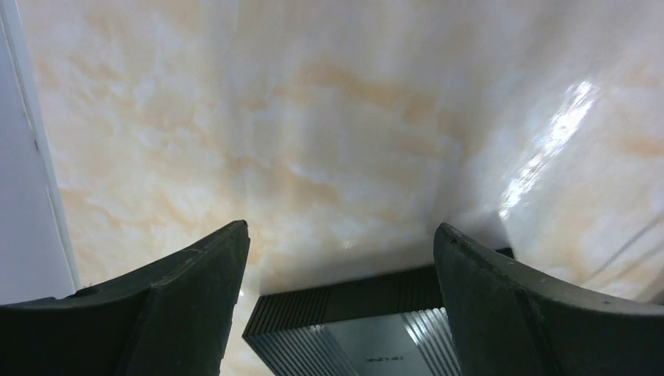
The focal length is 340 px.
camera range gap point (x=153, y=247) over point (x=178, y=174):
3.4 centimeters
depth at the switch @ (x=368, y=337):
16.1 centimeters
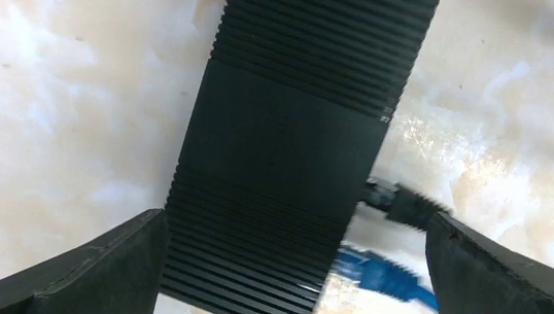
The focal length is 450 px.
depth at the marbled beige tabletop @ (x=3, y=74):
18.3 centimeters
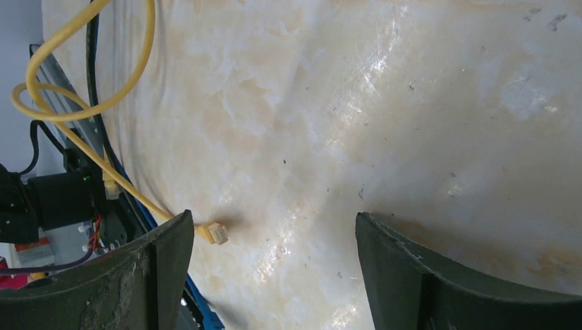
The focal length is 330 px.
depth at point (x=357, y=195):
15.2 centimeters
